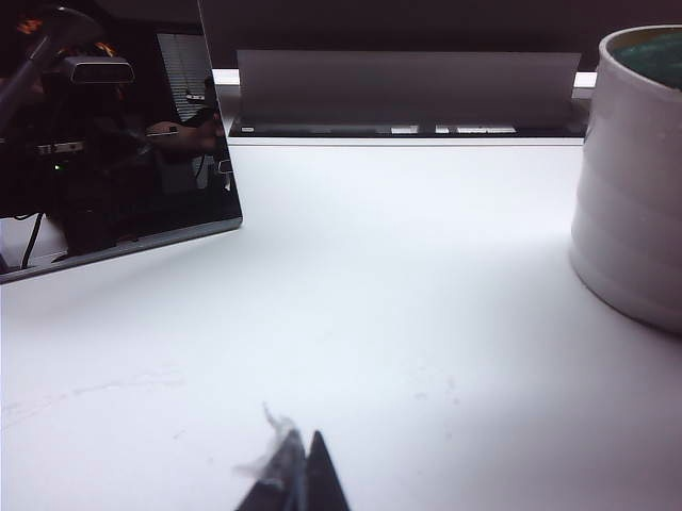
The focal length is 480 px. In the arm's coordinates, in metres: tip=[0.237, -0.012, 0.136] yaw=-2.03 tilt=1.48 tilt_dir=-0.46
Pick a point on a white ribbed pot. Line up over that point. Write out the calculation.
White ribbed pot: pixel (626, 250)
Where the gripper would land: below the image
Gap right in the image: about 0.156 m
Gap up in the image: about 0.165 m
Image right, in the arm's axes = (cos(yaw), sin(yaw)) = (cos(-2.03), sin(-2.03)) = (-0.443, -0.896)
Image up, in the arm's axes = (-sin(yaw), cos(yaw)) = (0.896, -0.443)
Move = gap right * image right + gap up * image up = 0.156 * (-0.443, -0.896) + 0.165 * (0.896, -0.443) = (0.079, -0.213) m
New position = tip + move = (0.237, -0.012) + (0.079, -0.213) = (0.316, -0.225) m
Distance to move = sqrt(0.079^2 + (-0.213)^2) = 0.227 m
Lined up before moving (within 0.02 m)? 0.227 >= 0.02, so no
